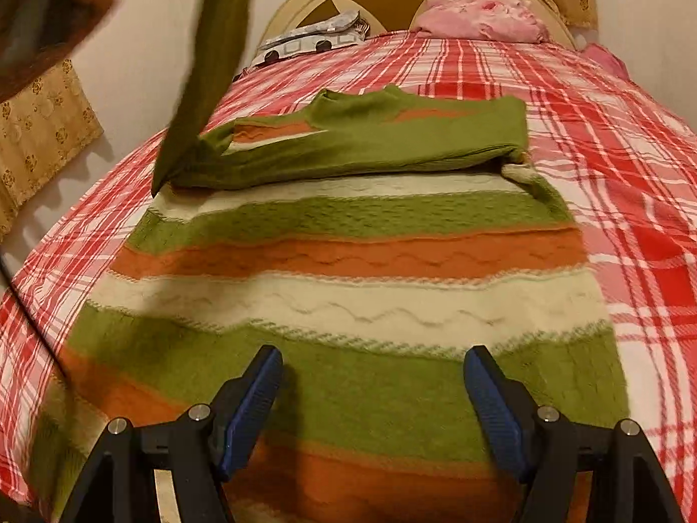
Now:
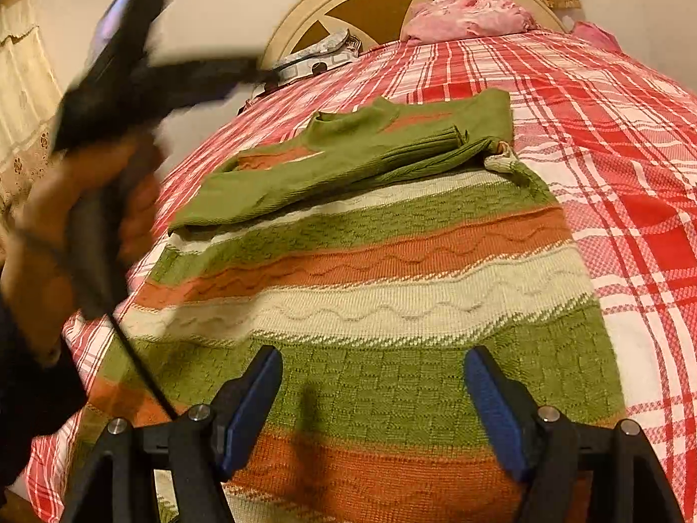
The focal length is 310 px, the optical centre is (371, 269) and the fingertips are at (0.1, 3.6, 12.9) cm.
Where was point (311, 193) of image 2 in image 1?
[315, 172]
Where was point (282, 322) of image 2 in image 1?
[284, 312]
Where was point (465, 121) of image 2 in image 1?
[484, 124]
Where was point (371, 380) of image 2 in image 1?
[387, 388]
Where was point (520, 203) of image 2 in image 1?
[540, 218]
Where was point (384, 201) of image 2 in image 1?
[396, 192]
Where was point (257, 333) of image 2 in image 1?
[255, 323]
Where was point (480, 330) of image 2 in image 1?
[502, 344]
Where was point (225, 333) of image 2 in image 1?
[213, 317]
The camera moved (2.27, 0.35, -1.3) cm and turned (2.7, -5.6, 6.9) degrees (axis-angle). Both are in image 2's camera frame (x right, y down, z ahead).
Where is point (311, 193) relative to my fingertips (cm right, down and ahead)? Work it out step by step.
Same point in image 1: (315, 172)
Lens distortion: small
Without the rotation = (315, 172) rotated by (-2.7, 5.6, -6.9) degrees = (336, 194)
Parallax in x = 336 - 311 = 25 px
Pixels from centre = 336 - 371 = -35 px
Depth = (focal length * move right - pixels from centre * move ahead) / parallax = (310 * 2.27 - (-35) * (-1.3)) / 25 = (703.7 - 45.5) / 25 = 658.2 / 25 = 26.3 cm
Right of the camera: about -5.3 cm
Down from the camera: about -6.7 cm
Offset = (right, down, depth) - fingertips = (-5.3, -6.7, 26.3) - (0.1, 3.6, 12.9) = (-5.4, -10.3, 13.4) cm
If I closed now, would that point be between the fingertips? no
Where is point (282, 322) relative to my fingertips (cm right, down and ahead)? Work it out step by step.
Same point in image 1: (284, 312)
Lens distortion: small
Without the rotation = (284, 312) rotated by (-2.7, 5.6, -6.9) degrees = (322, 334)
Parallax in x = 322 - 282 = 40 px
Pixels from centre = 322 - 371 = -49 px
Depth = (focal length * move right - pixels from centre * move ahead) / parallax = (310 * 2.27 - (-49) * (-1.3)) / 40 = (703.7 - 63.7) / 40 = 640 / 40 = 16.0 cm
Right of the camera: about -4.8 cm
Down from the camera: about 2.8 cm
Offset = (right, down, depth) - fingertips = (-4.8, 2.8, 16.0) - (0.1, 3.6, 12.9) = (-4.9, -0.8, 3.1) cm
If I closed now, would that point be between the fingertips? no
